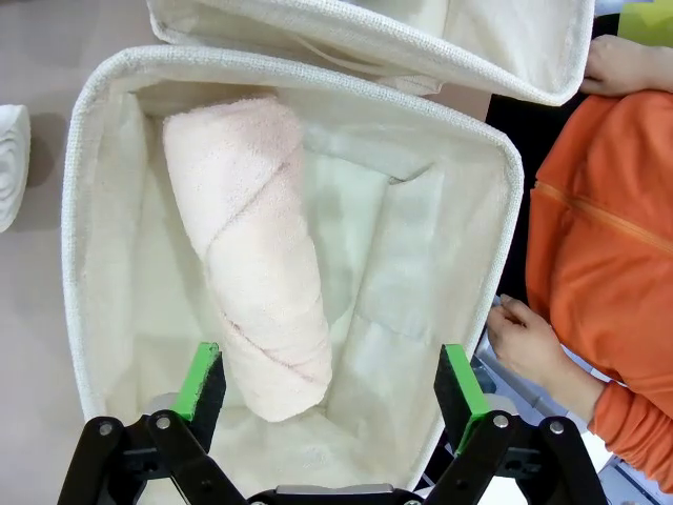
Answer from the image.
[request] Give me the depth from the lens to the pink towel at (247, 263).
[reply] The depth is 19.5cm.
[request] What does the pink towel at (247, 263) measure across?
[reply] Around 6.4cm across.
